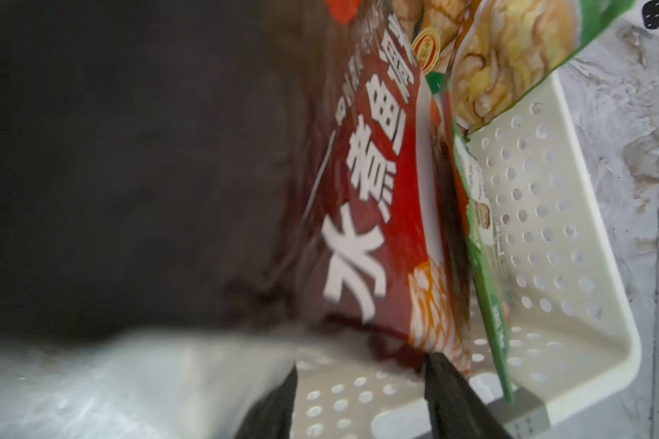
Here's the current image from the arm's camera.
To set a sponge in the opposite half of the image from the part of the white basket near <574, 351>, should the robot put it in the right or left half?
left
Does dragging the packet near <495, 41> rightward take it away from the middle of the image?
yes
